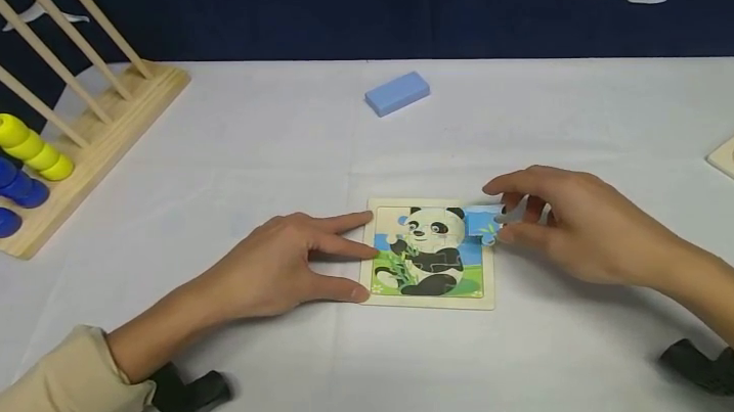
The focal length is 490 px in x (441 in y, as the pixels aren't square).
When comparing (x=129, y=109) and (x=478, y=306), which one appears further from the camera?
(x=129, y=109)

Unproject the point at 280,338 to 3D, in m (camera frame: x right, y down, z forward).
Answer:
(-0.068, 0.116, 0.382)

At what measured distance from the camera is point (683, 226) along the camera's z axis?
40.4 cm

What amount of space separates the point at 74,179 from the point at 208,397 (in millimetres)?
280

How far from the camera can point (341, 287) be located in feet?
1.231

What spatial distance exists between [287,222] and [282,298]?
6.2cm

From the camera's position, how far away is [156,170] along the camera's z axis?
0.481 meters

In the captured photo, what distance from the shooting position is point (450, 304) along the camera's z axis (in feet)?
1.267

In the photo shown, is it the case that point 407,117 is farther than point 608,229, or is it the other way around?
point 407,117

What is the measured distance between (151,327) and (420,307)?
0.640ft

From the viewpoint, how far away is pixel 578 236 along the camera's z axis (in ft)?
0.995

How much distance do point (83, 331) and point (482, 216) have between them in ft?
0.956

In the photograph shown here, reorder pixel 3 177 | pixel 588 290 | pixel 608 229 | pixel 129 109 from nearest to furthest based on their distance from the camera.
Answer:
1. pixel 608 229
2. pixel 588 290
3. pixel 3 177
4. pixel 129 109

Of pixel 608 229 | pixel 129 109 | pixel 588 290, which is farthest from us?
pixel 129 109

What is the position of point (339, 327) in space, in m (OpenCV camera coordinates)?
(-0.021, 0.107, 0.386)

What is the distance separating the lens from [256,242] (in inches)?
13.93

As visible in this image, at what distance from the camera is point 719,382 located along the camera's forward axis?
299mm

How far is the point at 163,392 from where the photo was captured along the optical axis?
1.054ft

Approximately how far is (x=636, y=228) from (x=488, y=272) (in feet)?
0.434

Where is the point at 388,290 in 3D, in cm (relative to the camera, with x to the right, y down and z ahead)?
(1.7, 7.7, 39.6)

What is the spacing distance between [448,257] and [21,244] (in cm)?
38.2

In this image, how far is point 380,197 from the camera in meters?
0.443

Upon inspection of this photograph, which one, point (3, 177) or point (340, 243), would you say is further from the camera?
point (3, 177)
